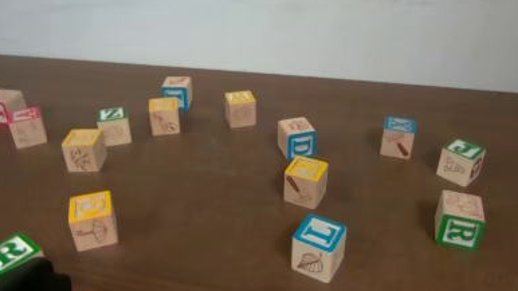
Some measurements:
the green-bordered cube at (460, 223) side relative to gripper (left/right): right
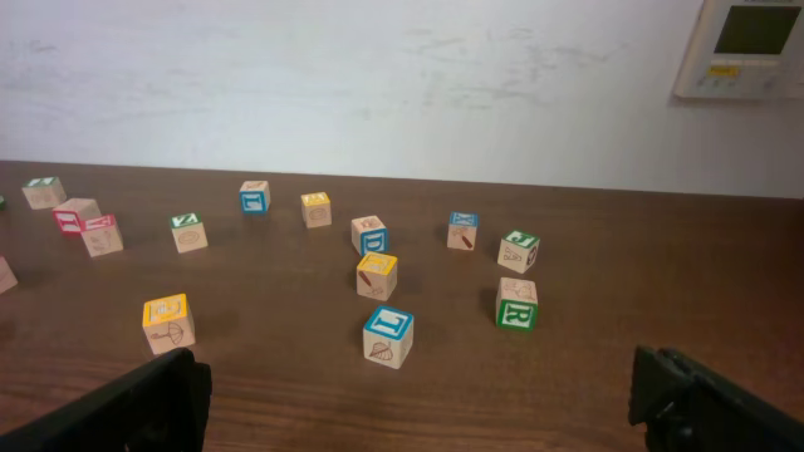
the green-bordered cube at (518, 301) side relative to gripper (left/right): right
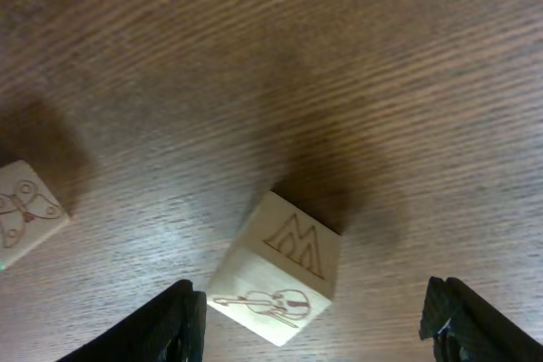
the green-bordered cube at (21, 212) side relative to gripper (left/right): left
